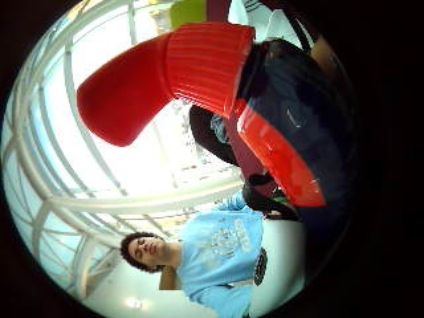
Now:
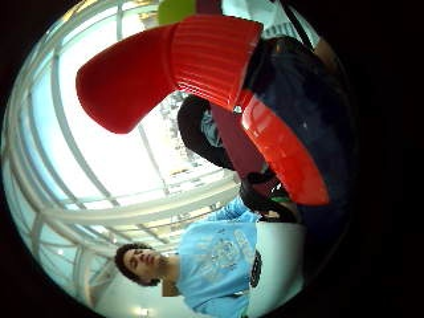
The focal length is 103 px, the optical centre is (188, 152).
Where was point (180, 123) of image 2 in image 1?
[191, 121]
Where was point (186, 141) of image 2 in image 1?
[196, 138]
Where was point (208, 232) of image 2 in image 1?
[210, 221]
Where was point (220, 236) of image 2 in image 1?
[220, 225]
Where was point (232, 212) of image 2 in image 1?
[234, 205]
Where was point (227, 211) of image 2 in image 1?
[229, 203]
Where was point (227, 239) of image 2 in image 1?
[226, 228]
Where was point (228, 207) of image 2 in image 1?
[231, 200]
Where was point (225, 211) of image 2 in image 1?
[228, 203]
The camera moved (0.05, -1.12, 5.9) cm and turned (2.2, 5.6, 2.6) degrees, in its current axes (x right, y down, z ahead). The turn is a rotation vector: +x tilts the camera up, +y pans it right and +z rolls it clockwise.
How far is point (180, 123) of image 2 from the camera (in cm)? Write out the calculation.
Same point in image 1: (191, 121)
Lens distortion: small
Corrected for the turn = (191, 121) rotated by (-2.2, -5.6, -2.6) degrees = (180, 125)
Parallax in y = 125 − 123 = 2 px, too small to triangulate
Depth ≈ 80.7 cm
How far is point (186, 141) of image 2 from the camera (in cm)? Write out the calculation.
Same point in image 1: (196, 138)
Lens distortion: small
Corrected for the turn = (196, 138) rotated by (-2.2, -5.6, -2.6) degrees = (185, 142)
Parallax in x = 185 − 186 = -1 px, too small to triangulate
Depth ≈ 82.0 cm
